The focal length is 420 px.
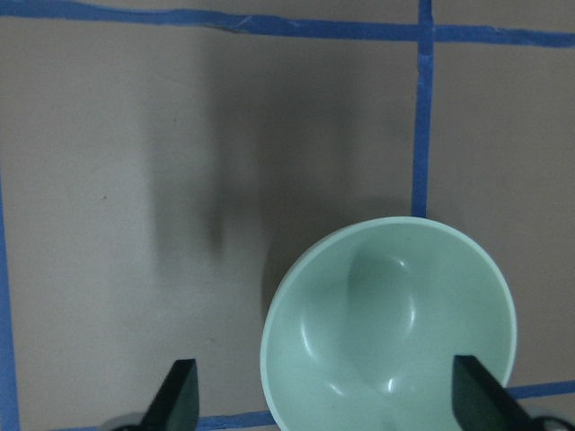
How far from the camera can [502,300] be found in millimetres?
220

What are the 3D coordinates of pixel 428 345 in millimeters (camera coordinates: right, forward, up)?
(84, 254, -78)

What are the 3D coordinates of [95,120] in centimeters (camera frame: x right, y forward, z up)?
(-10.4, 22.2, 5.2)

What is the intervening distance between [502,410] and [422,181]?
168 millimetres

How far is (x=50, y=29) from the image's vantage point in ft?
0.698

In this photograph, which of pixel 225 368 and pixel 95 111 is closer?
pixel 95 111

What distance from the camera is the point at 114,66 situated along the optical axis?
220 millimetres

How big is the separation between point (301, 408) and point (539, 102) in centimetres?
23.6

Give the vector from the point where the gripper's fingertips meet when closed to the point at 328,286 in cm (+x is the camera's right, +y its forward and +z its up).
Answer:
(1.1, 8.9, 1.6)

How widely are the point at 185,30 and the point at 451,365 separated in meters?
0.241

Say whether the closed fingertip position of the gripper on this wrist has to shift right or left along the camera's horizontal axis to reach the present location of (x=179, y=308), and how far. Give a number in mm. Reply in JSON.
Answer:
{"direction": "left", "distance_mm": 77}

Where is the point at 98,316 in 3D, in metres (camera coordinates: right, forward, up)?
(-0.109, 0.236, -0.056)

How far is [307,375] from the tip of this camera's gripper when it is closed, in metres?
0.088

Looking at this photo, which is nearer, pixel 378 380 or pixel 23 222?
pixel 23 222

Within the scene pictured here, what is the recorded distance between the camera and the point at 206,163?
235 mm

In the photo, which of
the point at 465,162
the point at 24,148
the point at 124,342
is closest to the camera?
the point at 24,148

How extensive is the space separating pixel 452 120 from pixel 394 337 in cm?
13.9

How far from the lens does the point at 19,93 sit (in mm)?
214

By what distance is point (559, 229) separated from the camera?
0.281m

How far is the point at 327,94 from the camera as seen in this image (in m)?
0.241

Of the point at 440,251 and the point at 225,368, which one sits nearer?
the point at 440,251

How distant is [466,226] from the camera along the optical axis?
269 millimetres

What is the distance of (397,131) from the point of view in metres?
0.251

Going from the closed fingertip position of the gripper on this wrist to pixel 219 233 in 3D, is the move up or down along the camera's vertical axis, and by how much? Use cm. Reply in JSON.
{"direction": "up", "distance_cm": 4.8}

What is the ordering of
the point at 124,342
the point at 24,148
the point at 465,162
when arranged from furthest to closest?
the point at 465,162 → the point at 124,342 → the point at 24,148

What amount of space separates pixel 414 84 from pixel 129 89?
0.534 feet

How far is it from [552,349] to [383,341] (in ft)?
0.437
